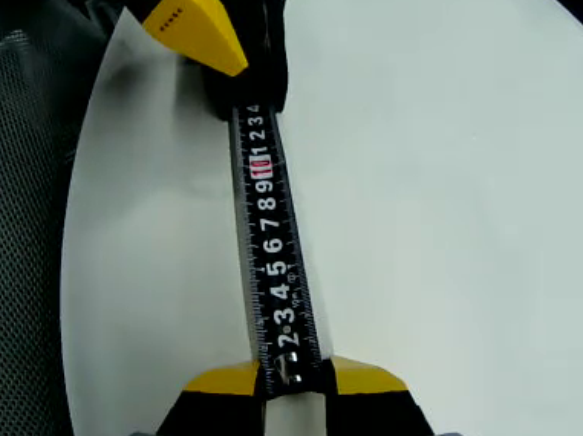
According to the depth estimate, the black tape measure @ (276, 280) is 12.9 centimetres from the camera.
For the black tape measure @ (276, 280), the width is 2.4 centimetres.
